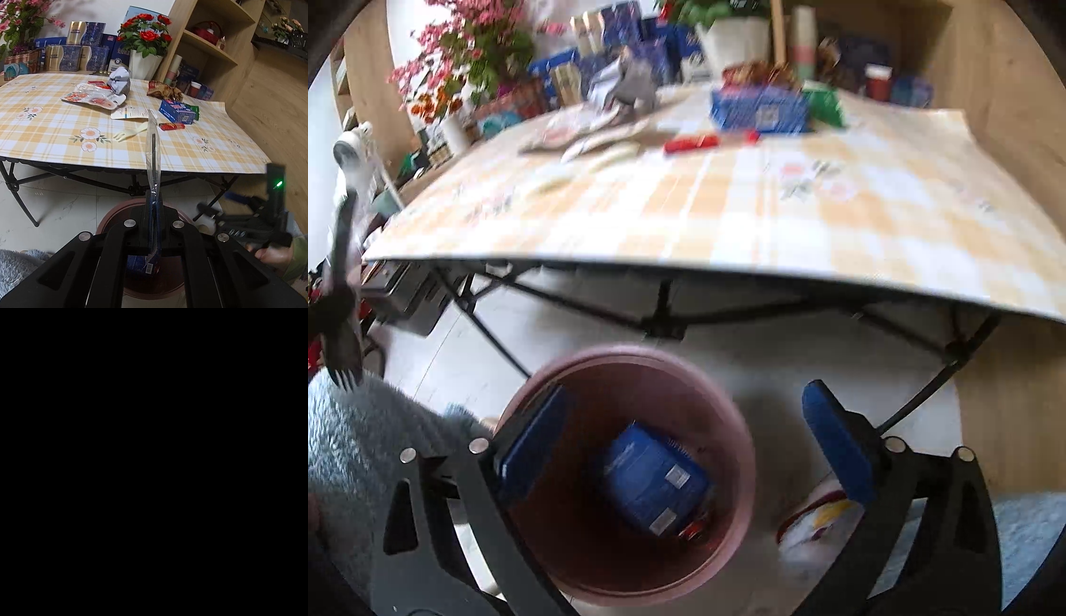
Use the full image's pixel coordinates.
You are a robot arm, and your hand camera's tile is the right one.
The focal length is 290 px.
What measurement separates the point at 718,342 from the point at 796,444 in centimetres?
29.3

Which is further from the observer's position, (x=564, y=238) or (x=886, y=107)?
(x=886, y=107)

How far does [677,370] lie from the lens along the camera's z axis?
0.900 feet

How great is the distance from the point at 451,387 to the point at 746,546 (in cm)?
89.8

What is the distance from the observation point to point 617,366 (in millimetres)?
296

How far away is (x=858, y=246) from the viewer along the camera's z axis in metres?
0.128

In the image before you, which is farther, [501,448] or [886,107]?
[886,107]

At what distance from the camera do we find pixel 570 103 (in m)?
0.727

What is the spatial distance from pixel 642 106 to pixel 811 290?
15.13 inches

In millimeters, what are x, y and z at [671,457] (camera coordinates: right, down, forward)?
(-22, 213, 364)

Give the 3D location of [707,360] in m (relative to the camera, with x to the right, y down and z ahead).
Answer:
(0.046, 0.127, 0.645)

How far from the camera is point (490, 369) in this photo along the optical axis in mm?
687

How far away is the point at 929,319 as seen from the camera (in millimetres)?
608

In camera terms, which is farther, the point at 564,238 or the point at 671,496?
the point at 671,496

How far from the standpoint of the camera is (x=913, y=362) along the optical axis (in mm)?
549

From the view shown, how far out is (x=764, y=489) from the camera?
45.7cm
